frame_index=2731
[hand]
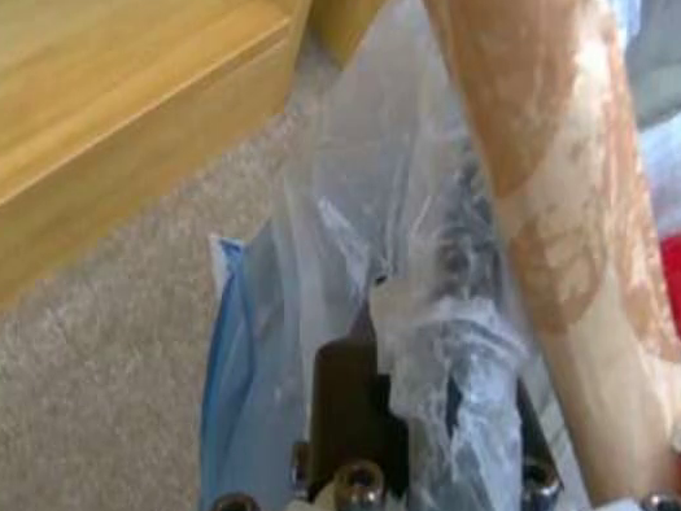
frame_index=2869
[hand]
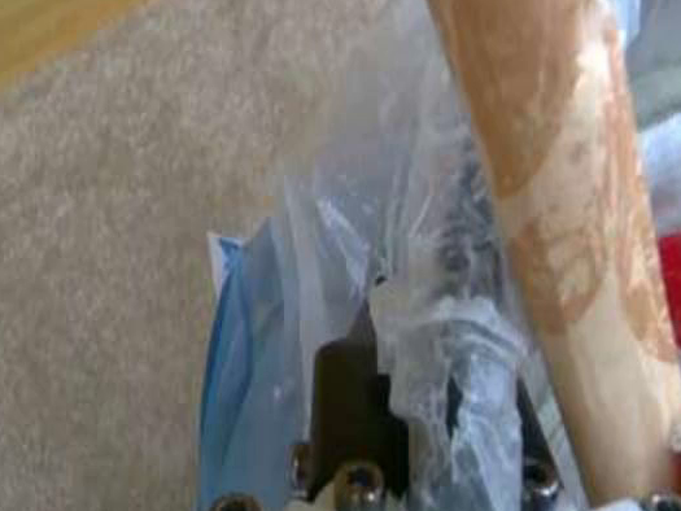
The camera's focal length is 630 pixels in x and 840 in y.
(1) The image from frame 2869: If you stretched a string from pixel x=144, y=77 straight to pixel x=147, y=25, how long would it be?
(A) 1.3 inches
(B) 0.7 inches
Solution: (A) 1.3 inches
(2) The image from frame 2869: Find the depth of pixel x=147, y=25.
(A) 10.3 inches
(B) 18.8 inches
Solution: (B) 18.8 inches
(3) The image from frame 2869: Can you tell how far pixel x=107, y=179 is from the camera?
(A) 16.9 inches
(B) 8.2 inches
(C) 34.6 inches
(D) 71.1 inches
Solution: (A) 16.9 inches
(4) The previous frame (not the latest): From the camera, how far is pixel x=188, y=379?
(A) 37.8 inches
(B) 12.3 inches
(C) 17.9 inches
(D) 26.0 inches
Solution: (C) 17.9 inches
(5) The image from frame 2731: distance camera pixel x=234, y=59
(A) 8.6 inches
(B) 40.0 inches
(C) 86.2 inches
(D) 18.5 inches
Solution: (D) 18.5 inches
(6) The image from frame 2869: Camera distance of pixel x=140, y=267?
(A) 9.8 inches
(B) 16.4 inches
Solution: (B) 16.4 inches
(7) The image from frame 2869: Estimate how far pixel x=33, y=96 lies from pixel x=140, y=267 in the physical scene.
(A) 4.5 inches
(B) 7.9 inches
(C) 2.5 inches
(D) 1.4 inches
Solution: (A) 4.5 inches
